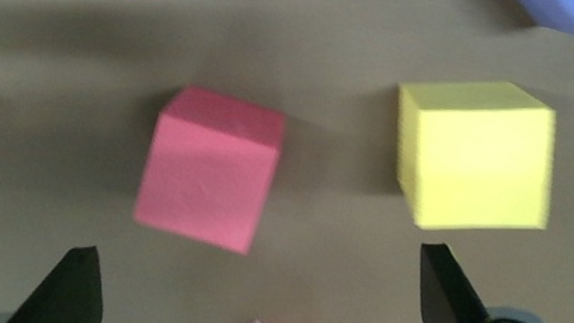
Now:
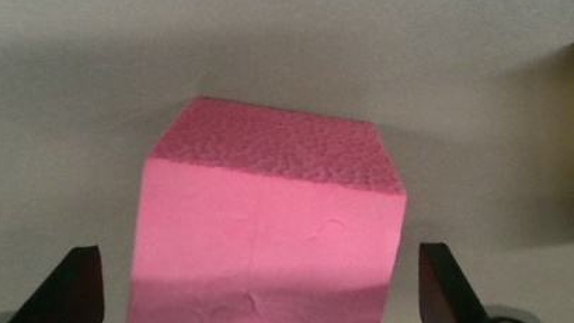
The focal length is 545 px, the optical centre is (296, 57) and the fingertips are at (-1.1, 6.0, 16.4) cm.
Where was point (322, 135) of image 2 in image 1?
[251, 116]
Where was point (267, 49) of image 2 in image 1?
[231, 65]
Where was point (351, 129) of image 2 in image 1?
[269, 116]
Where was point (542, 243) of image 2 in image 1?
[370, 193]
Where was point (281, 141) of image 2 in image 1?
[228, 117]
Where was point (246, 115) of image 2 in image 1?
[215, 100]
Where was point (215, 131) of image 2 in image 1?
[196, 106]
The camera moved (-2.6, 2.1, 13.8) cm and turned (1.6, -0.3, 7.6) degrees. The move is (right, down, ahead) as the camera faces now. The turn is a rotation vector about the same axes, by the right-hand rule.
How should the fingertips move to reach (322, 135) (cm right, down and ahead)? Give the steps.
Same point in image 1: (251, 116)
Lens distortion: small
Corrected for the turn = (251, 116) rotated by (-1.6, 0.3, -7.6) degrees = (263, 137)
Disparity in x = 263 - 322 = -59 px
Pixels from centre = 263 - 296 = -33 px
Depth = (focal length * move right - pixels from centre * move ahead) / disparity = (545 * (-2.6) - (-33) * 13.8) / (-59) = (-1417 - (-455.4)) / (-59) = -961.6 / (-59) = 16.3 cm
Right of the camera = (x - centre x) * depth / focal length = (322 - 296) * 16.3 / 545 = 0.8 cm
Down from the camera = (y - centre y) * depth / focal length = (135 - 57) * 16.3 / 545 = 2.3 cm
Offset = (right, down, depth) - fingertips = (0.8, 2.3, 16.3) - (-1.1, 6.0, 16.4) = (1.9, -3.7, -0.1) cm
If I closed now, would that point be between the fingertips? no
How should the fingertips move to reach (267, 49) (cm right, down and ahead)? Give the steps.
Same point in image 1: (231, 65)
Lens distortion: small
Corrected for the turn = (231, 65) rotated by (-1.6, 0.3, -7.6) degrees = (236, 89)
Disparity in y = 89 - 49 = 40 px
Pixels from centre = 89 - 57 = 32 px
Depth = (focal length * move down - pixels from centre * move ahead) / disparity = (545 * 2.1 - 32 * 13.8) / 40 = (1144.5 - 441.6) / 40 = 702.9 / 40 = 17.6 cm
Right of the camera = (x - centre x) * depth / focal length = (267 - 296) * 17.6 / 545 = -0.9 cm
Down from the camera = (y - centre y) * depth / focal length = (49 - 57) * 17.6 / 545 = -0.3 cm
Offset = (right, down, depth) - fingertips = (-0.9, -0.3, 17.6) - (-1.1, 6.0, 16.4) = (0.2, -6.3, 1.2) cm
If I closed now, would that point be between the fingertips? no
